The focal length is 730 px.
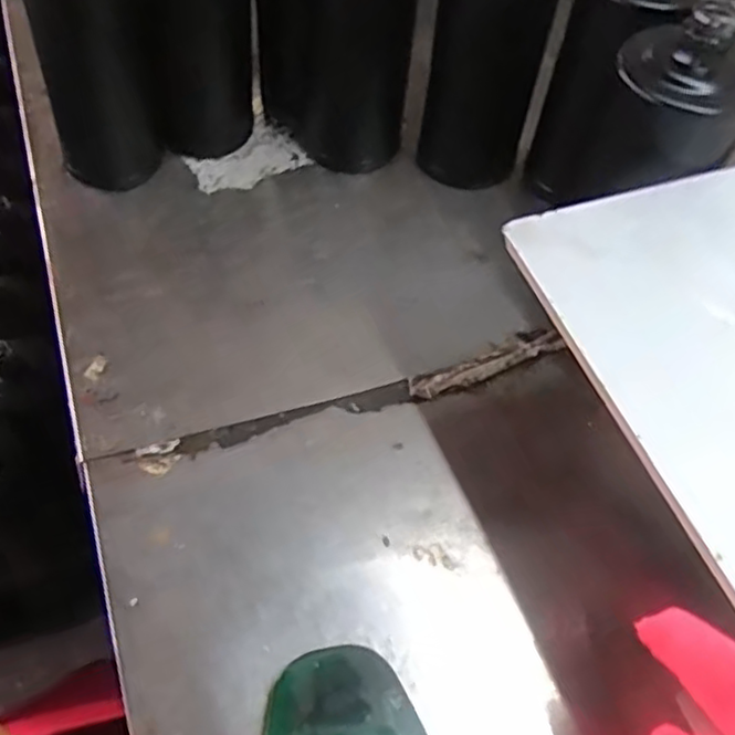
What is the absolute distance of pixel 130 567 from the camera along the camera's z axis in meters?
0.394

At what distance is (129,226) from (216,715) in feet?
1.138

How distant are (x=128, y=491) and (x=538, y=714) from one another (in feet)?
0.825

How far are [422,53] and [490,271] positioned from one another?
0.547ft

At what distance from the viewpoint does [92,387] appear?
18.10 inches

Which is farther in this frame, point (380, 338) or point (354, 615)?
point (380, 338)

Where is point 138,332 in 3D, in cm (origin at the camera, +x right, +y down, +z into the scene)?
(-15.8, -2.4, 49.3)

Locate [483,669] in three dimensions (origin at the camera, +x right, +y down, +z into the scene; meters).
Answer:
(0.059, 0.155, 0.382)

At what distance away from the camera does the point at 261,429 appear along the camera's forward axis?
45.8cm

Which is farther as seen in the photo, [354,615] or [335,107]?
[335,107]

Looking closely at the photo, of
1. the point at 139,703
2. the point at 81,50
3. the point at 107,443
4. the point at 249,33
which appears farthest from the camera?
the point at 249,33

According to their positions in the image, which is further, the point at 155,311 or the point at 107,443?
the point at 155,311

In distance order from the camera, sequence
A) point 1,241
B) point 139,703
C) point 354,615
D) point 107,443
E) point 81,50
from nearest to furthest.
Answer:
1. point 139,703
2. point 354,615
3. point 107,443
4. point 81,50
5. point 1,241

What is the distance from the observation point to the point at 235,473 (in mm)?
436

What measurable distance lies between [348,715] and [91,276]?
33.7cm

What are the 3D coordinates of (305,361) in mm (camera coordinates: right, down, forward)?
(-42, -4, 487)

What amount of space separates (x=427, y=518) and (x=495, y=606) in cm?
6.0

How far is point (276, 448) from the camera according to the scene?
45.2 centimetres

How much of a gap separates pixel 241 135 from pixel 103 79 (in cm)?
13.5

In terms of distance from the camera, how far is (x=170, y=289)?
1.696 feet

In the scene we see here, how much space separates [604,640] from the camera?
1.296 feet

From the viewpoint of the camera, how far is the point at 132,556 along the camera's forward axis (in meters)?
0.397

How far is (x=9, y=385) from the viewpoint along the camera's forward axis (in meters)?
0.610
